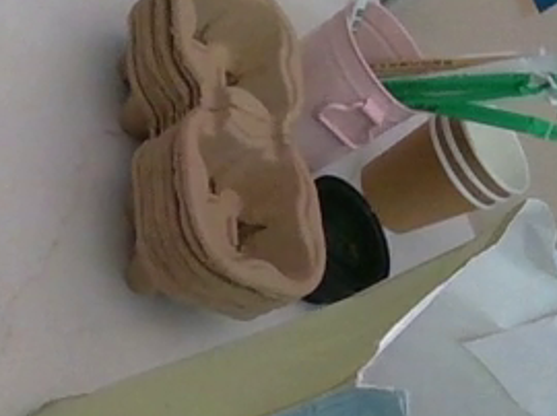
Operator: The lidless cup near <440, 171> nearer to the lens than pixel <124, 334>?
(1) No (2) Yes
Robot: 1
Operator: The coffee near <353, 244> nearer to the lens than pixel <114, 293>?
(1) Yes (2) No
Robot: 2
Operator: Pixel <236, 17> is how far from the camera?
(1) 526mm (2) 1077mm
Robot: 1
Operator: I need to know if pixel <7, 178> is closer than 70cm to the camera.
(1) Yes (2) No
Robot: 1
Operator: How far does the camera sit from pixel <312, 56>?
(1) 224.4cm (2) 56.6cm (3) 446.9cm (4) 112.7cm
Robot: 2
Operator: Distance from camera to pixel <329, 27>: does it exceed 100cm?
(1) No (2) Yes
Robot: 1
